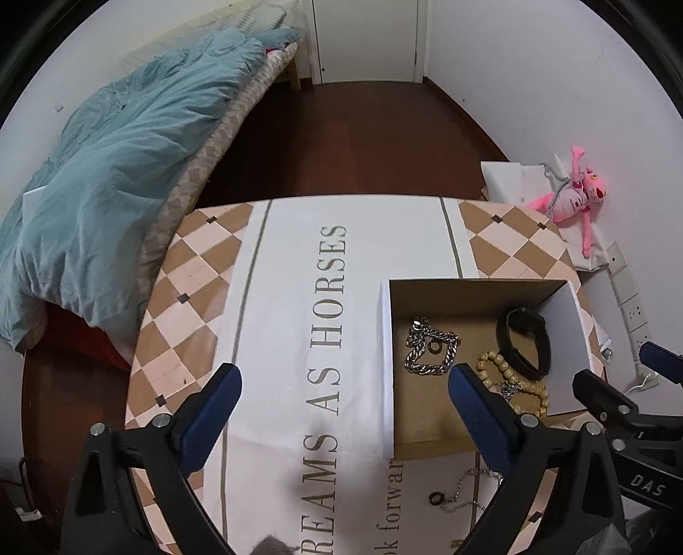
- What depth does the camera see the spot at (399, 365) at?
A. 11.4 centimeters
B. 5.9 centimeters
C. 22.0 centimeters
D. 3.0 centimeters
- C
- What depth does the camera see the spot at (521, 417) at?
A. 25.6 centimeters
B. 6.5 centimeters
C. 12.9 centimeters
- B
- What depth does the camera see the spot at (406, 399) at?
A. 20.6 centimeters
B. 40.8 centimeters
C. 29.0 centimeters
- A
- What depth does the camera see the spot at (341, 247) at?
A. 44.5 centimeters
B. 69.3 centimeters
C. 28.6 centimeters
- C
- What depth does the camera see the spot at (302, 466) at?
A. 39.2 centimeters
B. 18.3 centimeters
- B
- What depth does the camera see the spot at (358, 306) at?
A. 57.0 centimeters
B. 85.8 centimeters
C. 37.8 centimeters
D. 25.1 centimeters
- D
